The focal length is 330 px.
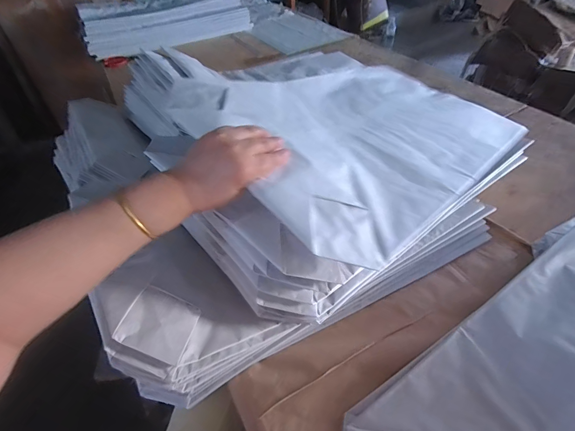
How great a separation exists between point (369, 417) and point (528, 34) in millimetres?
2431

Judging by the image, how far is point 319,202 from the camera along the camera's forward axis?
34.6 centimetres

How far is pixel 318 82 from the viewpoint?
2.124 feet

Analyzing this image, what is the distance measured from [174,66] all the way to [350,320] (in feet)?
1.98

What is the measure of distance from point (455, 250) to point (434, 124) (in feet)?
0.76

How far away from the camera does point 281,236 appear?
377 millimetres

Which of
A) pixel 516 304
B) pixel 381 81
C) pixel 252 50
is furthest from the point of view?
pixel 252 50

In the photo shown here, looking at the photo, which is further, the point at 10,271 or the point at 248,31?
the point at 248,31

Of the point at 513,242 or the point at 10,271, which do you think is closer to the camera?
the point at 10,271

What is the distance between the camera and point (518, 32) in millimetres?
1976

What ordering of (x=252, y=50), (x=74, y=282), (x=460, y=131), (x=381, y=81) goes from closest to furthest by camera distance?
(x=74, y=282) < (x=460, y=131) < (x=381, y=81) < (x=252, y=50)

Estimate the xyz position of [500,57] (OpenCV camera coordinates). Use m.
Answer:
(1.253, -0.930, 1.919)

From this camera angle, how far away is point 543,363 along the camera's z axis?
420 millimetres

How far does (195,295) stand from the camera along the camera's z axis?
44.2 centimetres

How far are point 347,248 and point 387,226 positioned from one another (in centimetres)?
7.5

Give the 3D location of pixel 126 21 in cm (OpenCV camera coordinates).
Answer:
(-68.1, -82.4, 138.6)

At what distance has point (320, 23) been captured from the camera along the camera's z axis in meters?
1.50

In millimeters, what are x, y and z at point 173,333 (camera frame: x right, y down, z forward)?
(-134, 139, 381)

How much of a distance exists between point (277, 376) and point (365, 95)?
531 millimetres

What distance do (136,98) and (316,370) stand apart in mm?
676

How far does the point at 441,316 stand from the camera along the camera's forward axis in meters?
0.51

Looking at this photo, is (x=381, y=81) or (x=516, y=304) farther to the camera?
(x=381, y=81)

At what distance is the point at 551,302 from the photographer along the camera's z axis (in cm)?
46.6
